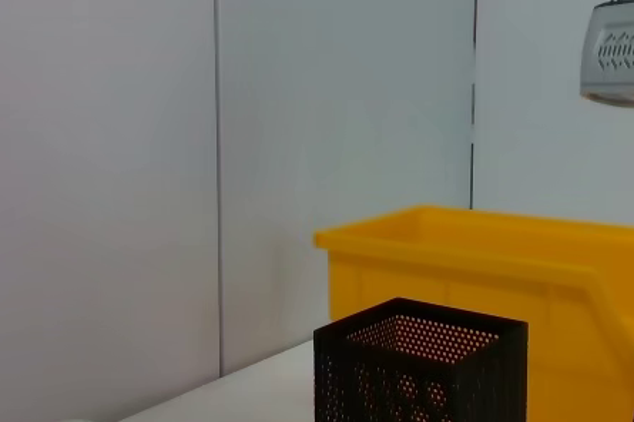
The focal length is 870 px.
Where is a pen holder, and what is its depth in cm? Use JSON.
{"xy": [419, 417], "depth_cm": 35.6}
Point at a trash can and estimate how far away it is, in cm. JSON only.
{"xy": [530, 298], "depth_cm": 48.0}
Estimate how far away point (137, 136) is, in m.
0.55
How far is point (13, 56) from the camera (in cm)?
47.3
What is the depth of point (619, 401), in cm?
46.0
